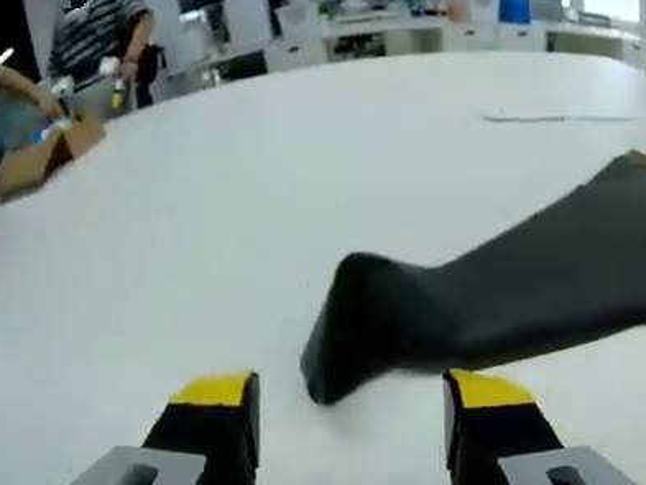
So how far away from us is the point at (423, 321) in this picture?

Looks like 0.167m.

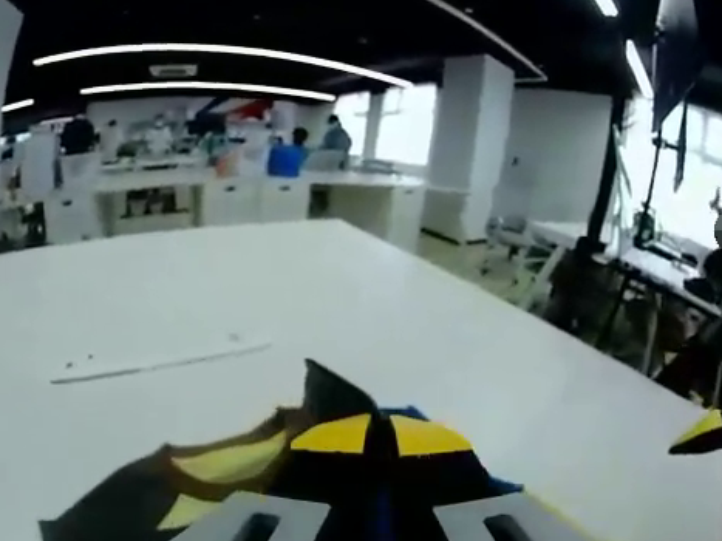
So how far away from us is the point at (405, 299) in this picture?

Looks like 0.564m.

